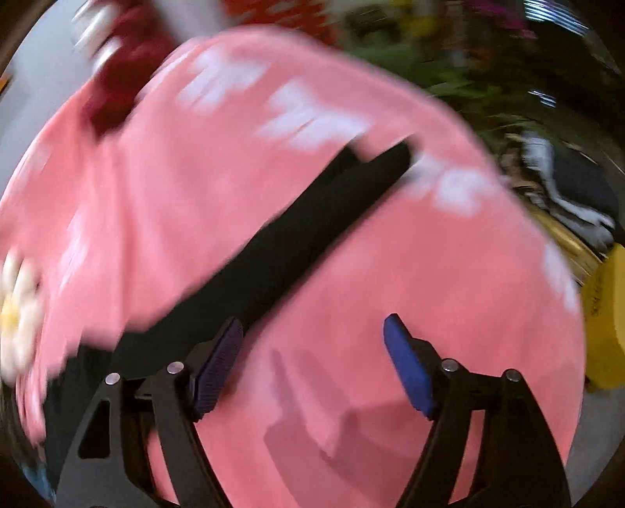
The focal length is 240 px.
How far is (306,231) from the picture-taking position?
15.1 centimetres

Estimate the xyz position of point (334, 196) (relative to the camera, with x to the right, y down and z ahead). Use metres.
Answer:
(0.012, -0.039, 0.153)

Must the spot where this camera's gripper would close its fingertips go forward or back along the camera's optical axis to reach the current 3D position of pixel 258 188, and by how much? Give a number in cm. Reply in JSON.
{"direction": "forward", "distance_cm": 6.6}

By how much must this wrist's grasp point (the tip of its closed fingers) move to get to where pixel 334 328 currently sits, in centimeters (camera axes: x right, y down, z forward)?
(0.9, 0.3, 0.0)

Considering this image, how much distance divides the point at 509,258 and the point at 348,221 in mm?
106

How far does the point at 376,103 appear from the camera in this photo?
0.726ft

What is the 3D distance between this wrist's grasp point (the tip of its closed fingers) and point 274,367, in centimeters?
4.5

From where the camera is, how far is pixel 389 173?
153 millimetres

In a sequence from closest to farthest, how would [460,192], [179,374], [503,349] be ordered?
[179,374] < [503,349] < [460,192]

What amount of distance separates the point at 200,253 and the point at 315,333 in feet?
0.451

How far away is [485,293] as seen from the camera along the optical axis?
0.107 m

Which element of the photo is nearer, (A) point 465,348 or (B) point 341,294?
(A) point 465,348

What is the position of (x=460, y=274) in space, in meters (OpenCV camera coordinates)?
(0.079, 0.010, 0.115)

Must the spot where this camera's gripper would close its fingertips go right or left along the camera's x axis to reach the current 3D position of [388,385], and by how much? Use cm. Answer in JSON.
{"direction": "right", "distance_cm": 3.5}

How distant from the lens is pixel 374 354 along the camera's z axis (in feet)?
0.375

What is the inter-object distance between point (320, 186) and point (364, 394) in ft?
0.439

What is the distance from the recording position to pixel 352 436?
0.104 meters

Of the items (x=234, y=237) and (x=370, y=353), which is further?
(x=234, y=237)

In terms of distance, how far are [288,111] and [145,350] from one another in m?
0.264

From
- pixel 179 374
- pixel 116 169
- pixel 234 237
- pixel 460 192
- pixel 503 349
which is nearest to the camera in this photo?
pixel 179 374

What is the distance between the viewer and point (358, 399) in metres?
0.110

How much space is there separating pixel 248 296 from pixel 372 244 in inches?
3.23

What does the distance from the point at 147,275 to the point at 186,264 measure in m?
0.086

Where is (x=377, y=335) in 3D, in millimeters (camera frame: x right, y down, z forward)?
(32, 40, 117)

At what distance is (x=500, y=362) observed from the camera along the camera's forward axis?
0.091 metres

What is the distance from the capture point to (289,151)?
0.206 metres

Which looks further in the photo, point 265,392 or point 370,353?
point 265,392
